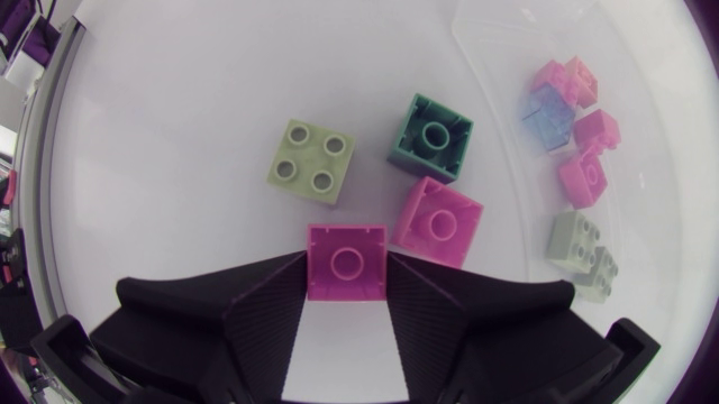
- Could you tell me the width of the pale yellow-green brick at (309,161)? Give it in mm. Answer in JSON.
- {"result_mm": 31}
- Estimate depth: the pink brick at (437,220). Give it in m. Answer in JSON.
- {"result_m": 0.106}
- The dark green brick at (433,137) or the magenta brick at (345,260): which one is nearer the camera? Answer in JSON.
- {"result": "magenta brick"}
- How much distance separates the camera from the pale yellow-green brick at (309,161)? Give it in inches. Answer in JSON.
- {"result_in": 4.2}
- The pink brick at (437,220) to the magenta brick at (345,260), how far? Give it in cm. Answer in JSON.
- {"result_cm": 4.4}
